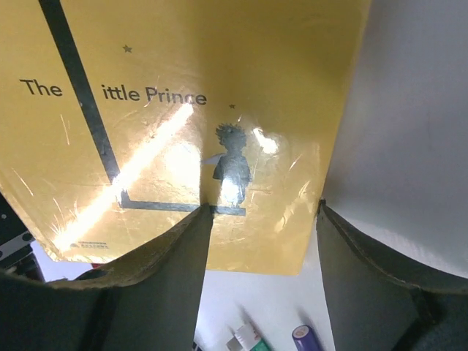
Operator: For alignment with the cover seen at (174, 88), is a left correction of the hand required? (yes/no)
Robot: Yes.
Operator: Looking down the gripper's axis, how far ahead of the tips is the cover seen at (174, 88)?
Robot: 10 millimeters.
